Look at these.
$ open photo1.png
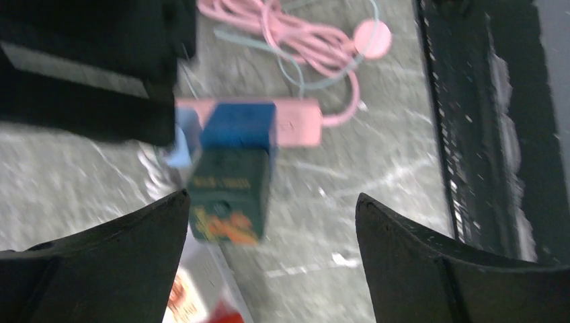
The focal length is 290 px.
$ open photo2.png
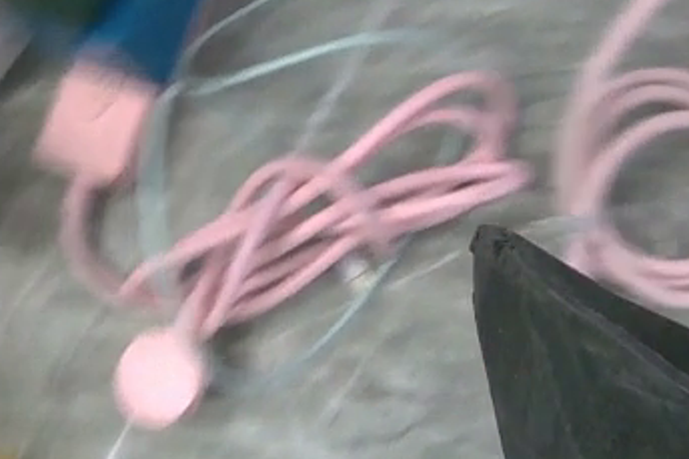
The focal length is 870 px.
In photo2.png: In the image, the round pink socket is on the left.
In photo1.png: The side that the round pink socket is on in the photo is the right.
